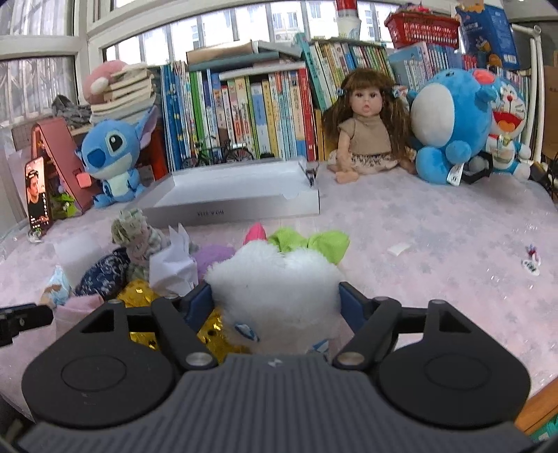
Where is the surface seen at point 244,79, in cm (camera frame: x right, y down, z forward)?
(-7.4, -33.8, 54.6)

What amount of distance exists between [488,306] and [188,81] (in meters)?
0.67

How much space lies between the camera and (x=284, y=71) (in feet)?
1.76

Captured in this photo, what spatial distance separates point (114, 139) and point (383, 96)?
544mm

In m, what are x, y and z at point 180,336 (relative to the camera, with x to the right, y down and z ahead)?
(-0.027, 0.033, 0.066)

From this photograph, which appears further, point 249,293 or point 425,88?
point 425,88

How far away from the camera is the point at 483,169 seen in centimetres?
38.0

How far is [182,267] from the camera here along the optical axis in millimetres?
168

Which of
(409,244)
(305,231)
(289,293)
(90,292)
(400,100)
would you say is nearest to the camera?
(289,293)

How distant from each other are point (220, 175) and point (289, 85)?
0.27m

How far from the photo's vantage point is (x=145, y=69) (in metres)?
0.50

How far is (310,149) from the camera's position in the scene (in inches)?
23.44

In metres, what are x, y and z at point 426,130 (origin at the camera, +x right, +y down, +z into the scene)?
(0.286, -0.175, 0.414)

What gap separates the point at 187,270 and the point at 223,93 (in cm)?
51.5

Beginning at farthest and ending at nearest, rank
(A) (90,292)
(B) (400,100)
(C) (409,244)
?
(B) (400,100) > (C) (409,244) > (A) (90,292)

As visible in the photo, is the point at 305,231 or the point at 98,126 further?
the point at 98,126

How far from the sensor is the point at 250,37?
71.1 cm

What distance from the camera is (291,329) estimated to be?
120mm

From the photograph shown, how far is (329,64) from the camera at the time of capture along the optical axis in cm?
55.0

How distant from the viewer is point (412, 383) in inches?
1.69

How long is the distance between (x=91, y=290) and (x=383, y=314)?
23.8 centimetres

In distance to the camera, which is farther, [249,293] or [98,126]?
[98,126]

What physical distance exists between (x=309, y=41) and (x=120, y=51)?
0.75 meters
